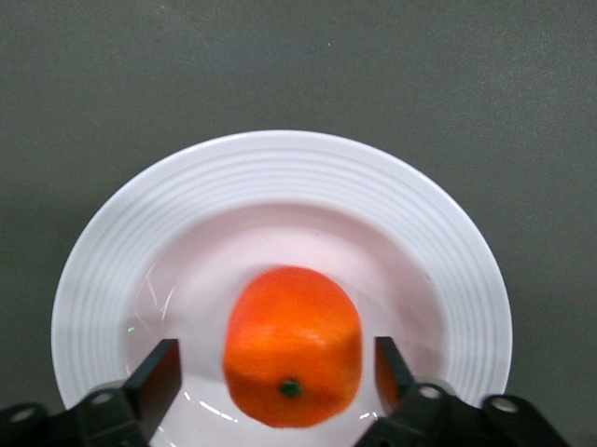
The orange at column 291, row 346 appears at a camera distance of 13.5 centimeters.
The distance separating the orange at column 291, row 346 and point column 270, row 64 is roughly 13.0 centimeters.
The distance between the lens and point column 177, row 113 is 17.9 centimeters.
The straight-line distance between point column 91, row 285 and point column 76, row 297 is 0.9 centimeters.
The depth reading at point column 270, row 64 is 17.5 centimeters.
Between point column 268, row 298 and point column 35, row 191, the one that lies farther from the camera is point column 35, row 191.
